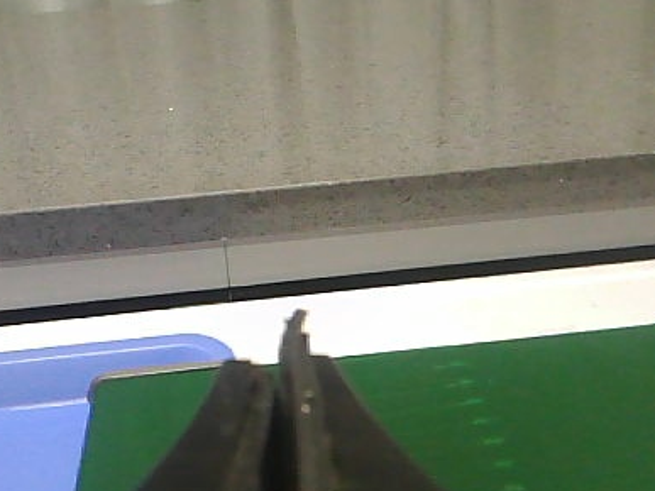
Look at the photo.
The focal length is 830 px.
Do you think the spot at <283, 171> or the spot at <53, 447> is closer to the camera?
The spot at <53, 447>.
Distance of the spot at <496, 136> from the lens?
664 millimetres.
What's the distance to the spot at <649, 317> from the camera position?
605 millimetres.
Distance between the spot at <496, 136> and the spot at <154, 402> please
362 millimetres.
